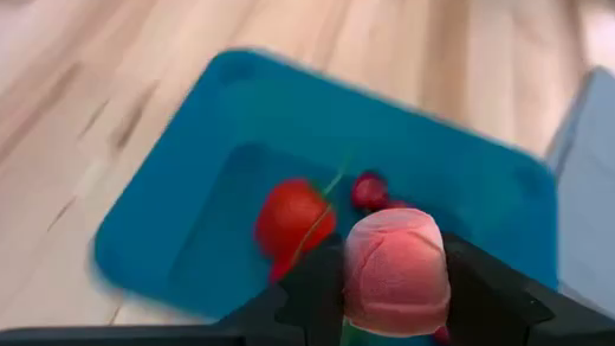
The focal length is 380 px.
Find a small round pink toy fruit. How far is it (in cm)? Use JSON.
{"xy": [395, 267], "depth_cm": 8.7}
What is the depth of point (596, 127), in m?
0.328
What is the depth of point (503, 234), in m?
0.221
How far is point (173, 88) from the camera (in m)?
0.247
